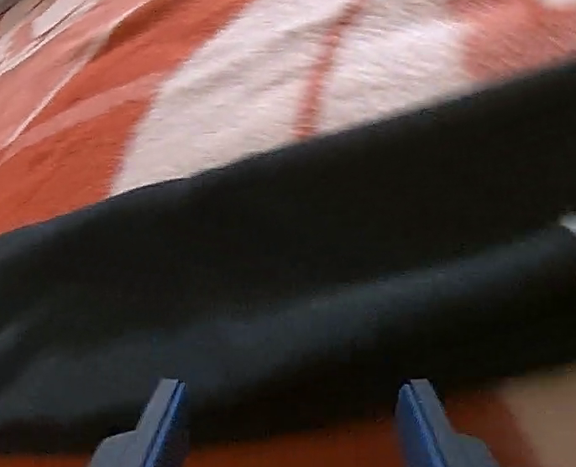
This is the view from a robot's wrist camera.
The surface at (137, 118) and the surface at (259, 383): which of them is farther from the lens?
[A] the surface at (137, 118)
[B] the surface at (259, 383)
A
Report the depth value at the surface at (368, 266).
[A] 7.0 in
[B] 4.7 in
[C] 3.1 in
A
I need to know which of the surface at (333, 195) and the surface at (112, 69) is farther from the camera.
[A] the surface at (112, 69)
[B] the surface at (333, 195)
A
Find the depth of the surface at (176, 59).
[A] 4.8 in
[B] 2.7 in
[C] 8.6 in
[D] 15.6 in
D
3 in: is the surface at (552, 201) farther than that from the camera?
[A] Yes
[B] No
A
